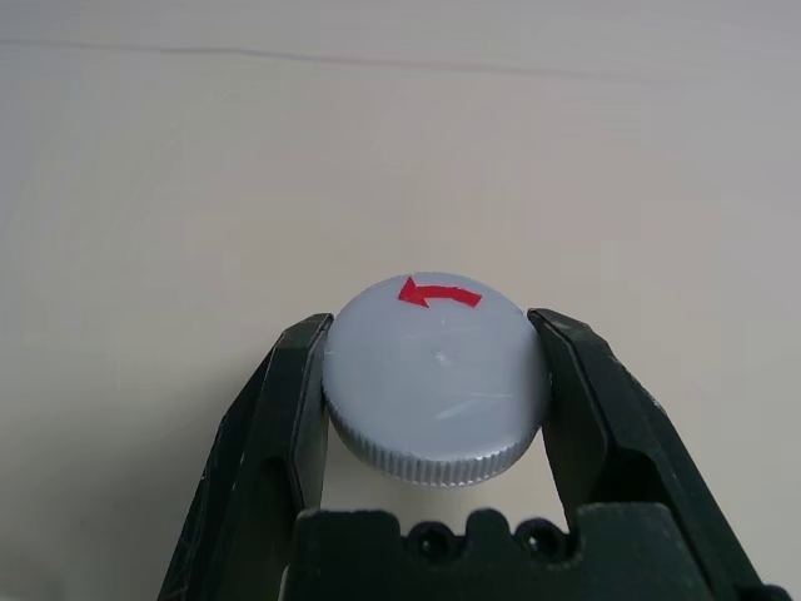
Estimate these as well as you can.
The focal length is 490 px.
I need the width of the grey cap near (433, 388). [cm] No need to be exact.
About 5 centimetres, judging by the image.
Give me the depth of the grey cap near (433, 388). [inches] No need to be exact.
I'd estimate 4 inches.
